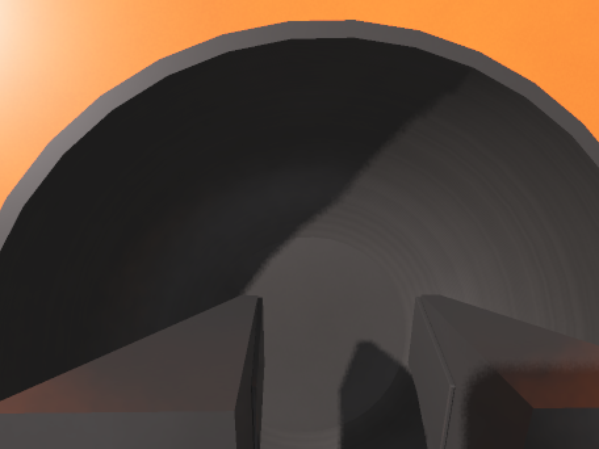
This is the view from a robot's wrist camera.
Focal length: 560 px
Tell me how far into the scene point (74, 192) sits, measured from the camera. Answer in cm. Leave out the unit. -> 10.4
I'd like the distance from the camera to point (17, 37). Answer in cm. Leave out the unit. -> 14.0
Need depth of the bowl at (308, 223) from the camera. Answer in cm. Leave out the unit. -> 14.3
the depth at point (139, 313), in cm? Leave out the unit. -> 13.4
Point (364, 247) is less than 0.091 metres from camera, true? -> no
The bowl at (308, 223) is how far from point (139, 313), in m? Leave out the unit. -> 0.047
